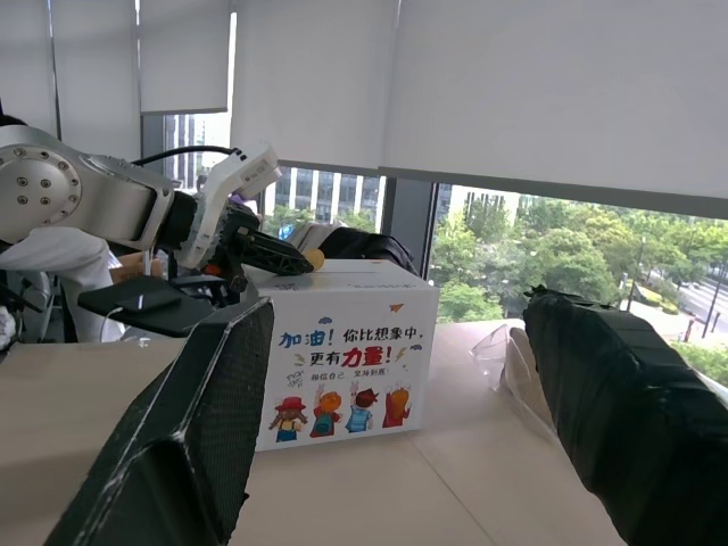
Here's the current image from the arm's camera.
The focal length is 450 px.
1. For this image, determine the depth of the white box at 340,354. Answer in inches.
15.3
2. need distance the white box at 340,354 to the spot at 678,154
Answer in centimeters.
55.3
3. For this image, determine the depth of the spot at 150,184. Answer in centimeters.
32.8
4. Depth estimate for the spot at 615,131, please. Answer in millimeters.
662
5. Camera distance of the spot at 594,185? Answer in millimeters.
693
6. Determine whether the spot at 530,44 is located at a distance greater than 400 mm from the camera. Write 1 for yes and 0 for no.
1
